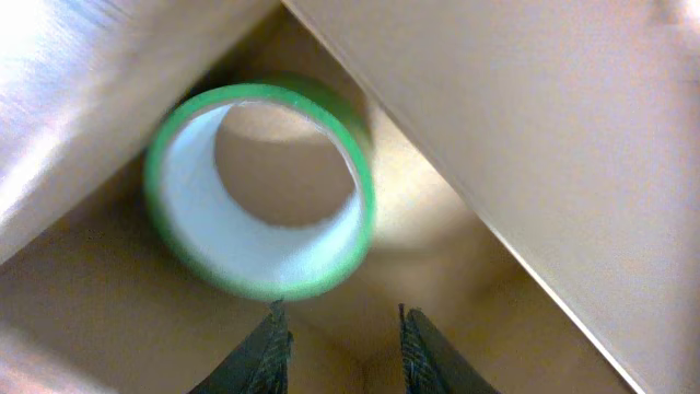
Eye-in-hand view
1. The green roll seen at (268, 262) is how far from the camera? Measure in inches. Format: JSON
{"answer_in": 6.9}
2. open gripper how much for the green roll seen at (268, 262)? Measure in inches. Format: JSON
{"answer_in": 3.5}
